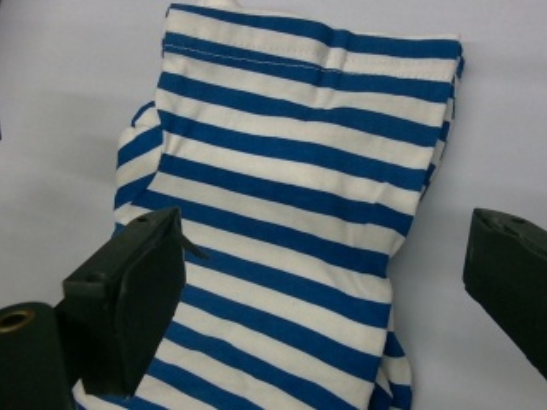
How far off is pixel <388, 115> from whoever took this picture?
Approx. 14.5 cm.
From this vantage point, how far off is the cloth @ <298, 171>?
Approx. 15.2 cm.
Pixel <411, 269> — depth?
Approx. 14.9 cm.
Quick one: depth of pixel <279, 43>?
Approx. 16.1 cm.
Pixel <205, 205> or pixel <506, 359>, which one's closer?
Pixel <506, 359>.
